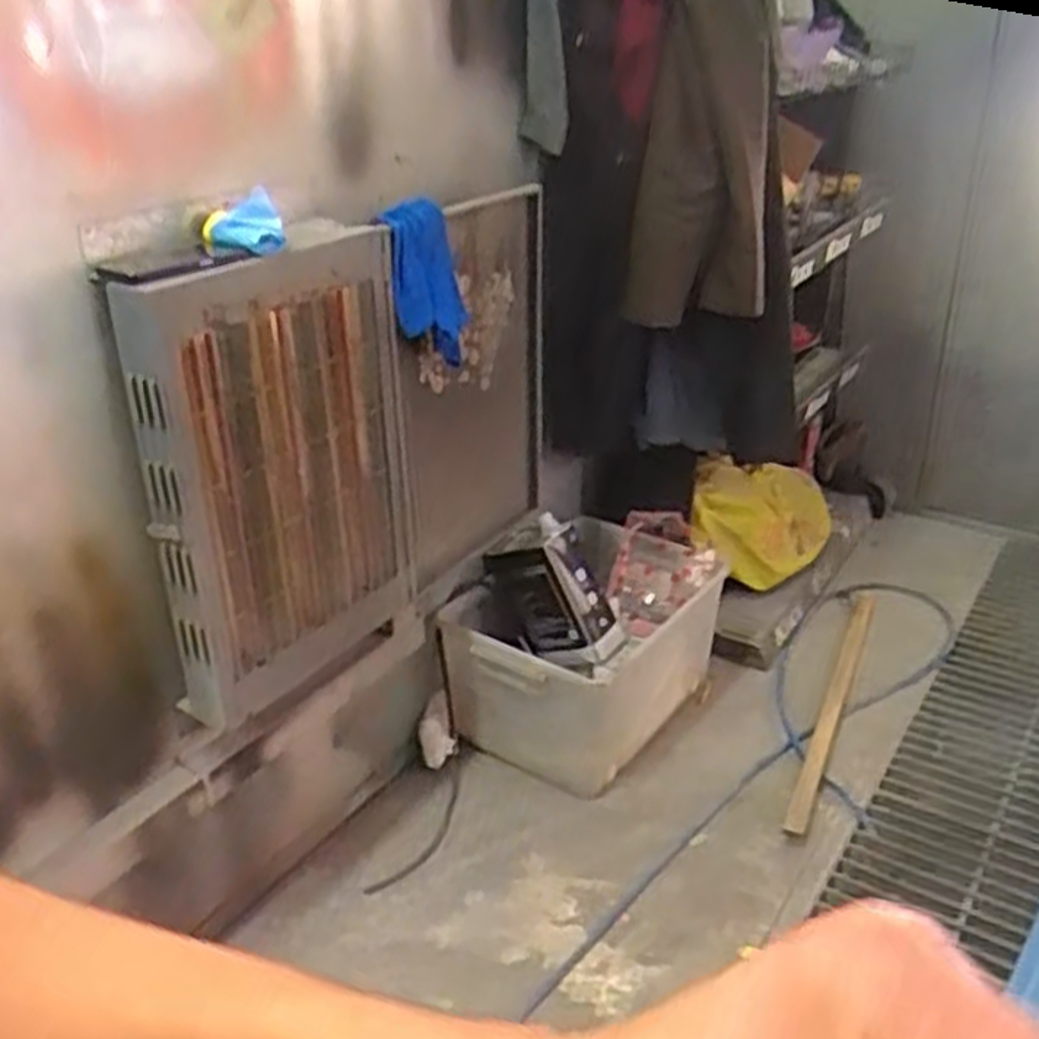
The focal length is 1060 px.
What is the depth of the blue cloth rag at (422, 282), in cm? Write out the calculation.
Edge pixels: (415, 197), (454, 367)
Physical size: about 25.9 cm
Size in pixels = sqrt((454 - 415)^2 + (367 - 197)^2) = 174 px
Depth = focal length * physical size / size in pixels = 1060 * 25.9 / 174 = 157.8 cm
